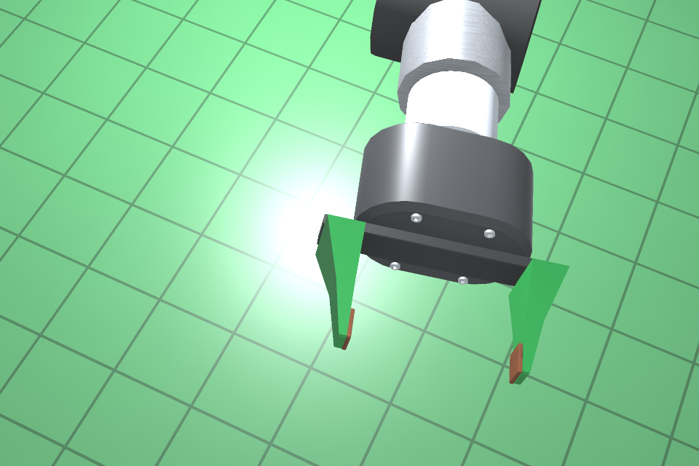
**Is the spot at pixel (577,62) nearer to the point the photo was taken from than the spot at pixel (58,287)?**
No

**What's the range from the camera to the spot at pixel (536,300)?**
About 42.8 cm

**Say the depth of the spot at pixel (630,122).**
About 65.6 cm

